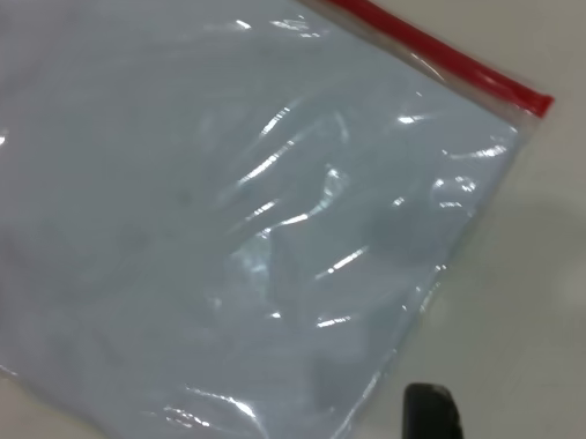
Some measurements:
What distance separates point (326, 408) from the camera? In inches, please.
approx. 12.8 in
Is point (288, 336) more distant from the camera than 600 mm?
no
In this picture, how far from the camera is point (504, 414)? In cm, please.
approx. 32.0 cm
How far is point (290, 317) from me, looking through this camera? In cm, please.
approx. 32.7 cm
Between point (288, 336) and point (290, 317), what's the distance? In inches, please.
approx. 0.4 in
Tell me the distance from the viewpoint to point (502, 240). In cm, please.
approx. 32.3 cm
